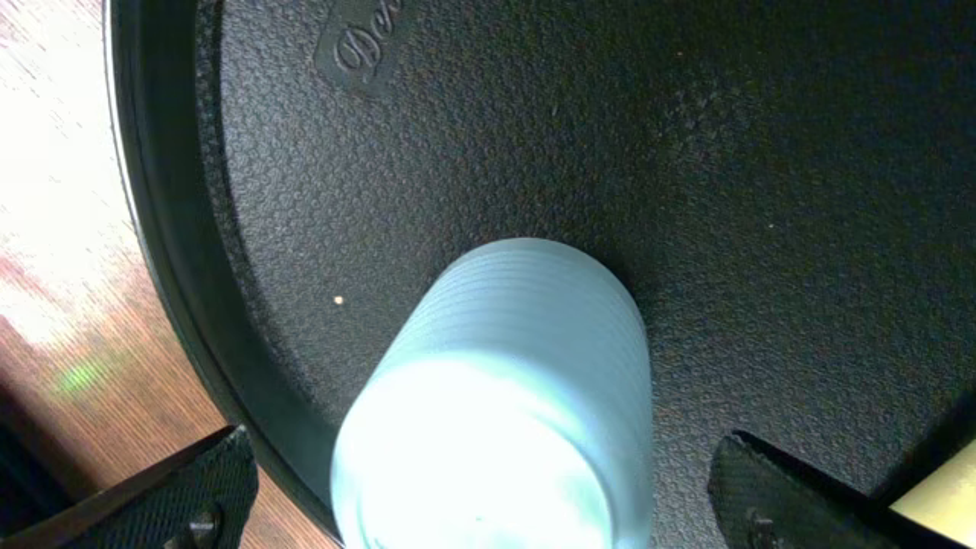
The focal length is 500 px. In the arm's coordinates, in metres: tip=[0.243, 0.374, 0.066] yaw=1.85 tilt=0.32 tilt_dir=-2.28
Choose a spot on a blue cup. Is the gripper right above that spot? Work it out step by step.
Blue cup: at (504, 412)
Spot straight below the gripper: (482, 454)
Error right in the picture ≈ 0.007 m
Error up in the picture ≈ 0.016 m
Picture right, in the arm's axes = (cos(yaw), sin(yaw)) = (cos(1.85), sin(1.85)) = (-0.276, 0.961)
Picture up, in the arm's axes = (-sin(yaw), cos(yaw)) = (-0.961, -0.276)
Move = error right × picture right + error up × picture up = 0.007 × (-0.276, 0.961) + 0.016 × (-0.961, -0.276) = (-0.017, 0.002) m
Goal = tip + move = (0.243, 0.374) + (-0.017, 0.002) = (0.226, 0.376) m
Distance to move = √((-0.017)² + 0.002²) = 0.017 m
Lined up (within 0.02 m)? 0.017 < 0.02, so yes
